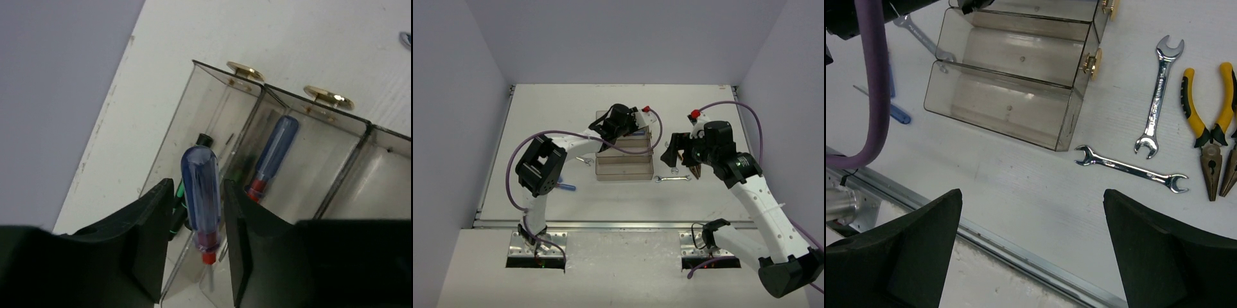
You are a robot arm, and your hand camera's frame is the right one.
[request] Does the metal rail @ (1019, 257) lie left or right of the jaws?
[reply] left
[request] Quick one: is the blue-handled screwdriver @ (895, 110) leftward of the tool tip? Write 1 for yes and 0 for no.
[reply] 1
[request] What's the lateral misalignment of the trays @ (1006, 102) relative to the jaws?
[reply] left: 4 centimetres
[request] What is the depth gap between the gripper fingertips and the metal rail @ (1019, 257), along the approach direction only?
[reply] 6 centimetres
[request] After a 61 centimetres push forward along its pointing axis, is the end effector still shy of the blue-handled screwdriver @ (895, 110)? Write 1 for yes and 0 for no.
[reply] 0
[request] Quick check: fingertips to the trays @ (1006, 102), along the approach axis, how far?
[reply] 25 centimetres
